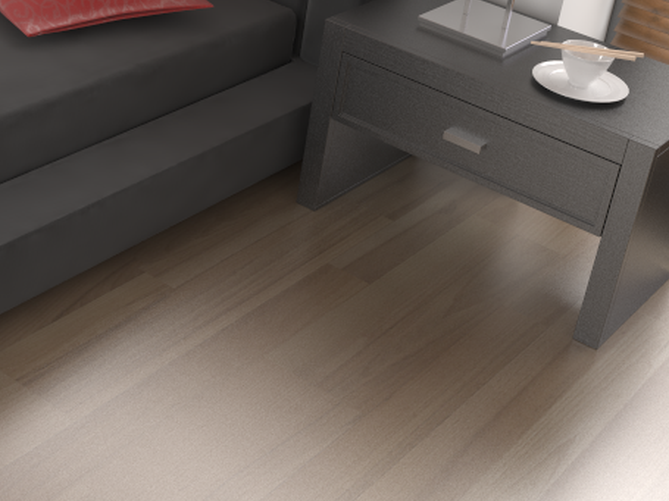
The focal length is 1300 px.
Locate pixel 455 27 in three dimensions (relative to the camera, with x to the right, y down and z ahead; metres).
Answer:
(0.24, -0.44, 2.57)

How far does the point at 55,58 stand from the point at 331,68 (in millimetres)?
547

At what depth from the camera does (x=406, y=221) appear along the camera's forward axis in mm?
2784

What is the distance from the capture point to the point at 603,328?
96.8 inches

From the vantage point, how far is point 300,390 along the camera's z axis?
2235 mm

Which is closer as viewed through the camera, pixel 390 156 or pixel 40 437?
pixel 40 437

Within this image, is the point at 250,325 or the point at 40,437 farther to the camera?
the point at 250,325

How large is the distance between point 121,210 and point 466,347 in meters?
0.68

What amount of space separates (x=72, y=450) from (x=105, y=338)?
29 centimetres

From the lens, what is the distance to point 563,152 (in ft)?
7.78

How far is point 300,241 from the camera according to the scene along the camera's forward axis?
2644mm

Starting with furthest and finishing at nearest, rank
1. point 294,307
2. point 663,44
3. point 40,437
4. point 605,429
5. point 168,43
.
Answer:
point 663,44, point 168,43, point 294,307, point 605,429, point 40,437

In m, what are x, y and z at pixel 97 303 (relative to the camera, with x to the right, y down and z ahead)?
(-0.43, 0.10, 2.35)

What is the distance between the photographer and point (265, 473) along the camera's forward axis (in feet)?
6.70

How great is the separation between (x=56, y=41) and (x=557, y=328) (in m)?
1.12

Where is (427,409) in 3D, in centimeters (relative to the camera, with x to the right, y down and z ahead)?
(15, 27, 225)

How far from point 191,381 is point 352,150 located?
0.77 m

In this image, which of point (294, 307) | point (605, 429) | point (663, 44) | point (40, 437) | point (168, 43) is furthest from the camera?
point (663, 44)

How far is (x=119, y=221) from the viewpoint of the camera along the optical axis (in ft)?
7.72

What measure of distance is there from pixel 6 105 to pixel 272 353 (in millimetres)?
646

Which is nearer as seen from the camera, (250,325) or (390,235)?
(250,325)

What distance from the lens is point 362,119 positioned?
261cm

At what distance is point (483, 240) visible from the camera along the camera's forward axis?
2766 mm
